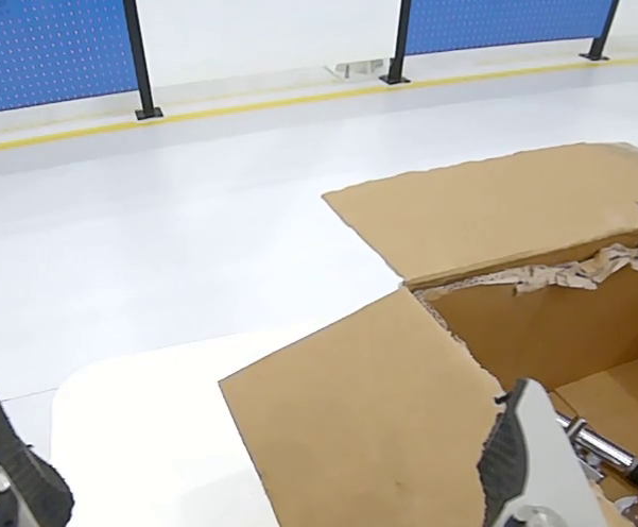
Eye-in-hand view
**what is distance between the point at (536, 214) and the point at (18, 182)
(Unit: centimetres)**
Estimated: 230.2 centimetres.

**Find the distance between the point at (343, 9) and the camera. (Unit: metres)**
Its depth is about 2.901 metres.

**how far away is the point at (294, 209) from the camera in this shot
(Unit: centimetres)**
Its depth is about 200.7 centimetres.

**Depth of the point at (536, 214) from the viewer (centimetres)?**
37.2 centimetres or so.

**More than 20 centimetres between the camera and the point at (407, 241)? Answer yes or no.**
yes

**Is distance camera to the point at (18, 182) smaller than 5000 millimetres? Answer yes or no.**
yes

